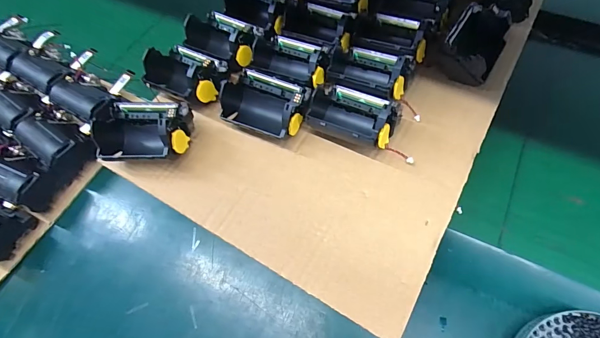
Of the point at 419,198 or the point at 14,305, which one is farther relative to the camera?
the point at 14,305

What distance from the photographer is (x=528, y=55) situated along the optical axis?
1.334ft

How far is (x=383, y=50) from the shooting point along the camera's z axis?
0.320 m

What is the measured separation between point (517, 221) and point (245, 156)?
0.875 ft

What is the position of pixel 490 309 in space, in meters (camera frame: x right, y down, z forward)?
(0.159, 0.117, 0.281)

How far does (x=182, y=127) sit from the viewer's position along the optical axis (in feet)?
0.976

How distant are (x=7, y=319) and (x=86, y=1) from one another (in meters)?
0.407

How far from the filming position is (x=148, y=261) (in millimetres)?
326

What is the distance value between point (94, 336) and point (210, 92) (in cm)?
23.8

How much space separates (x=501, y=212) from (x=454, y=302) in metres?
0.104

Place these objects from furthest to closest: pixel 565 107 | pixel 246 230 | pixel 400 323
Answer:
pixel 565 107, pixel 246 230, pixel 400 323

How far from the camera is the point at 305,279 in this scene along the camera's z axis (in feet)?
0.829

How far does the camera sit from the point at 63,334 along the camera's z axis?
311 mm

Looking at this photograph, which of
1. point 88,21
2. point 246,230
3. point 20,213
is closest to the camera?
point 246,230

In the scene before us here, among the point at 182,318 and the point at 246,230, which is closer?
the point at 246,230

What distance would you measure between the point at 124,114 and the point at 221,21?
0.140 m

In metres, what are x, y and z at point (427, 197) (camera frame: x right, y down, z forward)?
(0.106, 0.024, 0.281)

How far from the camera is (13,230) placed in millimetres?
327

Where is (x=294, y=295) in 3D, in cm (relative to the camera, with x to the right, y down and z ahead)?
(-0.5, 11.1, 30.2)

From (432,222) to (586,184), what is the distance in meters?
0.199

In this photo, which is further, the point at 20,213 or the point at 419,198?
the point at 20,213

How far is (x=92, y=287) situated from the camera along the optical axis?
0.320m

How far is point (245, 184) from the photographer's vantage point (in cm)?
29.5
